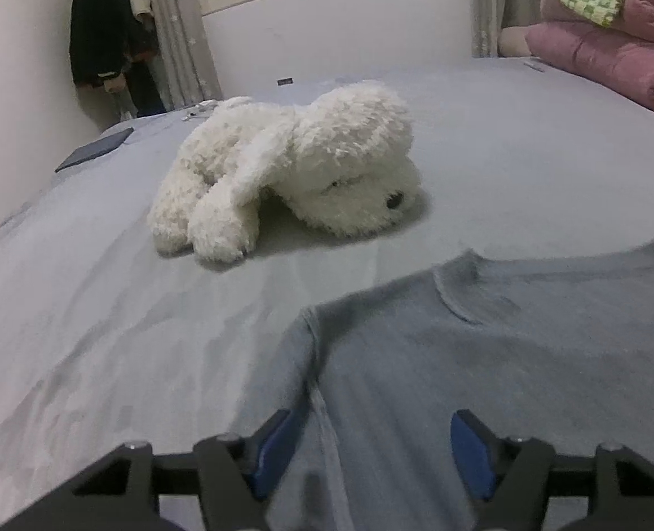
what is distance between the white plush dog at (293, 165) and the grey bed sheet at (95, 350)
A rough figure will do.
I get 21 cm.
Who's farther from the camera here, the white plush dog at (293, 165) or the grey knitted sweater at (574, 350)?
The white plush dog is further away.
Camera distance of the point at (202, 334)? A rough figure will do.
Approximately 27 cm.
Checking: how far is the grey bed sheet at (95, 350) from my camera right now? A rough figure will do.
Looks like 29 cm.
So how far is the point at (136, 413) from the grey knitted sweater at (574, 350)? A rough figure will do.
The distance is about 25 cm.
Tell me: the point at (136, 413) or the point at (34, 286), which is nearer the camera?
That's the point at (136, 413).
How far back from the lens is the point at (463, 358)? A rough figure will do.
21 cm.
